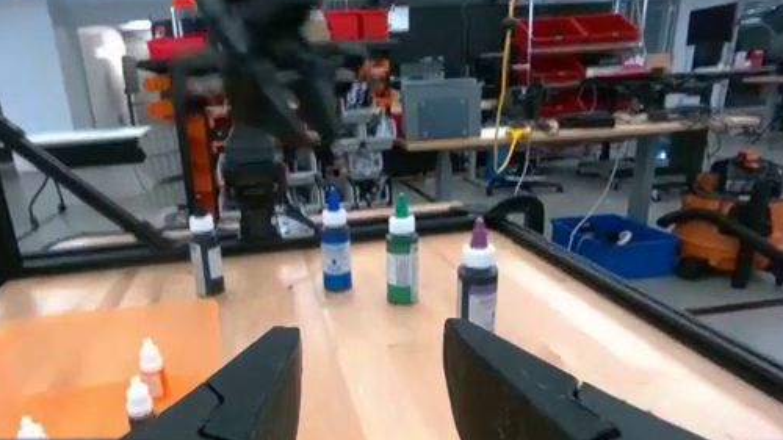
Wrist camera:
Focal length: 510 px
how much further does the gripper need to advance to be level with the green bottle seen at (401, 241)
40.2 cm.

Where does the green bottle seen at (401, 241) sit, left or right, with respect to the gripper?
Right.

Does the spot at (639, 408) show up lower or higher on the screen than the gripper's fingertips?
Lower.

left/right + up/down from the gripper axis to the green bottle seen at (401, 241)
Right: 6.7 cm; down: 12.0 cm.

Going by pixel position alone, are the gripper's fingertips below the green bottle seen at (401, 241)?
Yes.

